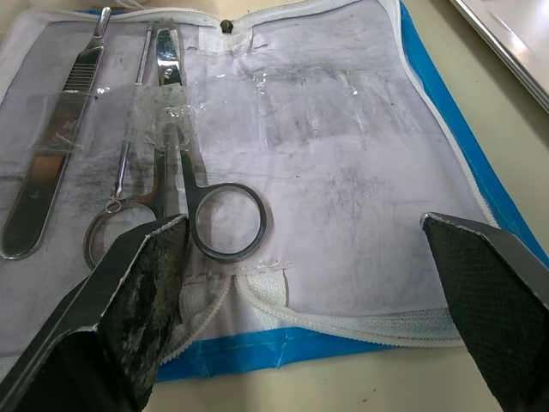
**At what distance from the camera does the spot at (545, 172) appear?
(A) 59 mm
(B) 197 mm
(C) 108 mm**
(C) 108 mm

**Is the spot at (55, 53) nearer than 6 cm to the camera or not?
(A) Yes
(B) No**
(B) No

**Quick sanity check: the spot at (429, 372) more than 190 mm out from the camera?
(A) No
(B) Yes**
(A) No

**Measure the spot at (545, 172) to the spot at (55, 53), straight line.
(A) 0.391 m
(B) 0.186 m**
(B) 0.186 m

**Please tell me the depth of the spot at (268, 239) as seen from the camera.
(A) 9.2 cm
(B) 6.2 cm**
(A) 9.2 cm

